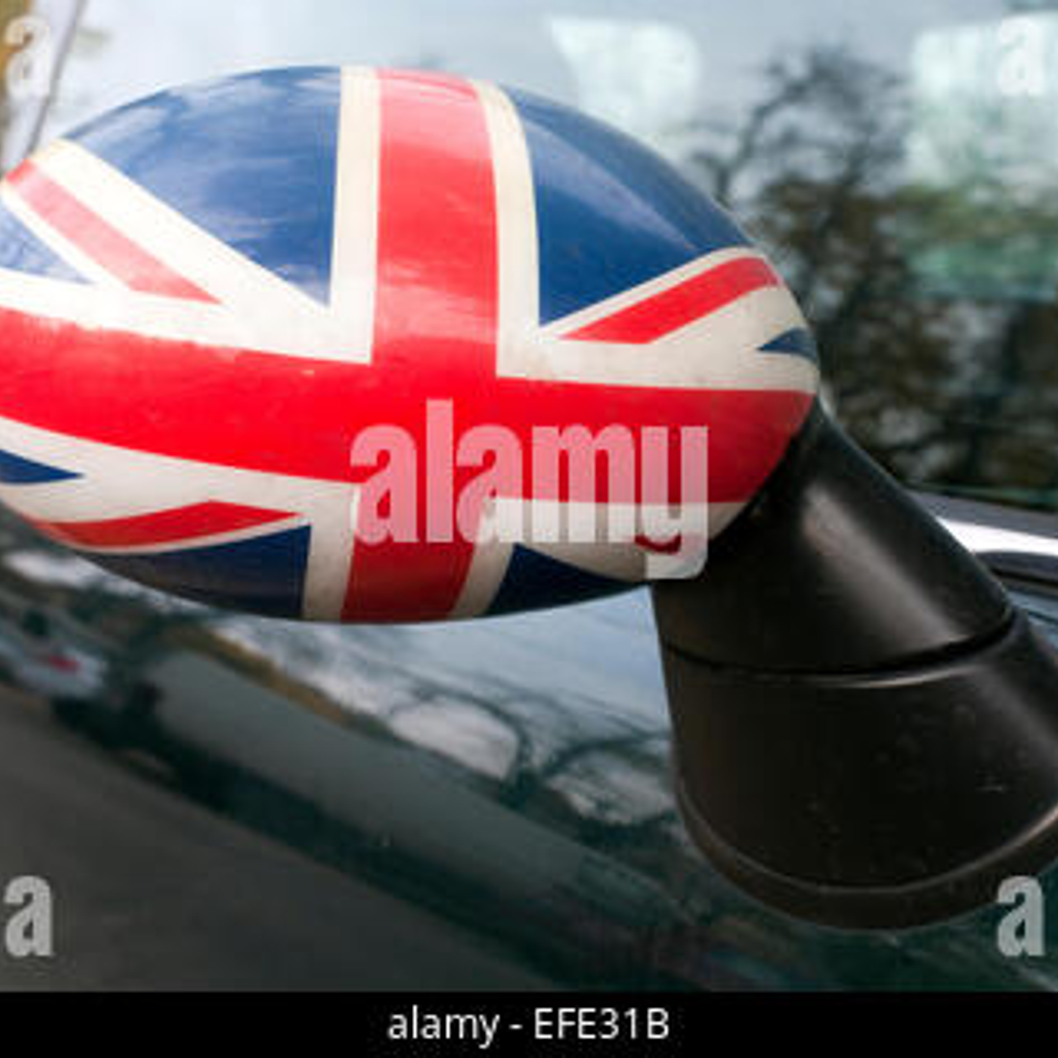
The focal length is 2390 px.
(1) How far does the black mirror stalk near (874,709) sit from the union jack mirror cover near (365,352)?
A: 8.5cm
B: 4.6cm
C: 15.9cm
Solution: C
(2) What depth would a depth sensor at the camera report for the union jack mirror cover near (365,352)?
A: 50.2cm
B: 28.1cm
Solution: A
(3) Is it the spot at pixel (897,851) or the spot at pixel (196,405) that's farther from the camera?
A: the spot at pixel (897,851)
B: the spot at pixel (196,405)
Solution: A
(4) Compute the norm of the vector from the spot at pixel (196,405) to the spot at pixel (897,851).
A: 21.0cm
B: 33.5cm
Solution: A
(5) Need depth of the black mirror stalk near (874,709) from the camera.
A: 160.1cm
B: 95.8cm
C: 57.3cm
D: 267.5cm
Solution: C
